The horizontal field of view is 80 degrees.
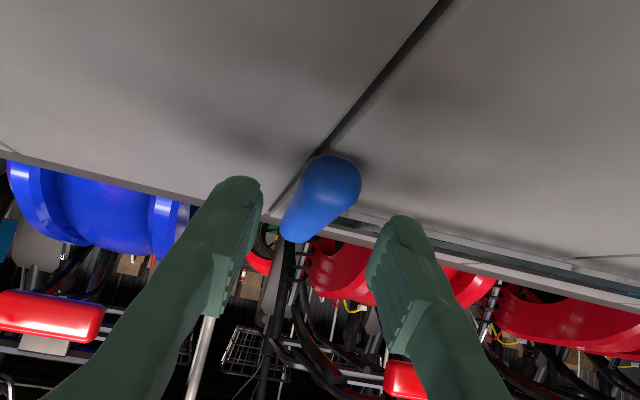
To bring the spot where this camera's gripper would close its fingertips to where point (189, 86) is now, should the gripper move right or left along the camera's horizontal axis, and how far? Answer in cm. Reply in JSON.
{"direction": "left", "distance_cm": 3.3}

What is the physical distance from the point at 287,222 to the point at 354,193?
6.8 cm

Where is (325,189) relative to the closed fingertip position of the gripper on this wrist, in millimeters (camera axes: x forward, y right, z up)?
(-17, 3, 15)

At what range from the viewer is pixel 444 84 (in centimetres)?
7.8

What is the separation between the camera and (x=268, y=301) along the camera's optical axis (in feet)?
4.964

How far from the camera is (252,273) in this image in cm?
1601.4

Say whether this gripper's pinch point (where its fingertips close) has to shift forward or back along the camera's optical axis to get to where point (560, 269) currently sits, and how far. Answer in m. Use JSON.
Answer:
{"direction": "forward", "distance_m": 0.052}

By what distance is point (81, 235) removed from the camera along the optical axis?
0.580m

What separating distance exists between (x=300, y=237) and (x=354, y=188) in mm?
85

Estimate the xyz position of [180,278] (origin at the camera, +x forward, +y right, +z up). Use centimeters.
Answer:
(8.5, -3.1, -1.7)

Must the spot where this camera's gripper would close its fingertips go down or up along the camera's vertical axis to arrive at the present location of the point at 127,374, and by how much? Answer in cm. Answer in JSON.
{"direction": "down", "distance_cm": 1.6}

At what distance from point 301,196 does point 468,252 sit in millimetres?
96

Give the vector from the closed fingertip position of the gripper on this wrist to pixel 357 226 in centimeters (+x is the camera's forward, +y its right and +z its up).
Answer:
(4.0, 1.8, 0.0)

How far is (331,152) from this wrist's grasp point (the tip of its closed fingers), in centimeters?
3.0

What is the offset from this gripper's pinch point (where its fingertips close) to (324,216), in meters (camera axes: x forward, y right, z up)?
(0.002, 0.003, 0.006)

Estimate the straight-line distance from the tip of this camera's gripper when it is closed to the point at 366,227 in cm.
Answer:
4.6

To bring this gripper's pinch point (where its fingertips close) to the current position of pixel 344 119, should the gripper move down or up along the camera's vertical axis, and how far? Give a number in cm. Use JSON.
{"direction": "up", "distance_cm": 3.5}

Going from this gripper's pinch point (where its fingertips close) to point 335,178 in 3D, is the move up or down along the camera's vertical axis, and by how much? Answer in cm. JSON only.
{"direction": "up", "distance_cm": 1.9}

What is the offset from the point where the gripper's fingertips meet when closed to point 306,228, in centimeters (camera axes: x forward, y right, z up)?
(3.4, -0.5, 0.0)

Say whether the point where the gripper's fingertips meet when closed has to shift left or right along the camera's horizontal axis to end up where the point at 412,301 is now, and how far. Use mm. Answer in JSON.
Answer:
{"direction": "right", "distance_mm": 26}
